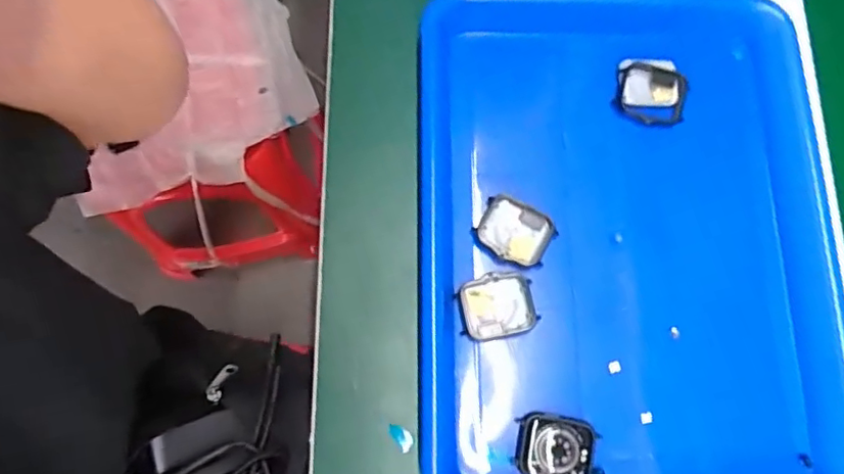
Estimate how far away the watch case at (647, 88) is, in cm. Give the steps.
Edge pixels: (616, 91), (687, 91)
True span ≈ 4.8 cm
Span in pixels = 687 - 616 = 71 px
Focal length ≈ 590 px
Depth = focal length * true span / span in pixels = 590 * 4.8 / 71 = 39.9 cm
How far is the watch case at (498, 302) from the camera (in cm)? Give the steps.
Edge pixels: (461, 315), (532, 297)
True span ≈ 4.5 cm
Span in pixels = sqrt((532 - 461)^2 + (315 - 297)^2) = 73 px
Depth = focal length * true span / span in pixels = 590 * 4.5 / 73 = 36.4 cm
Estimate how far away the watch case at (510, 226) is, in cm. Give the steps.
Edge pixels: (481, 216), (546, 248)
True span ≈ 4.5 cm
Span in pixels = sqrt((546 - 481)^2 + (248 - 216)^2) = 72 px
Depth = focal length * true span / span in pixels = 590 * 4.5 / 72 = 36.9 cm
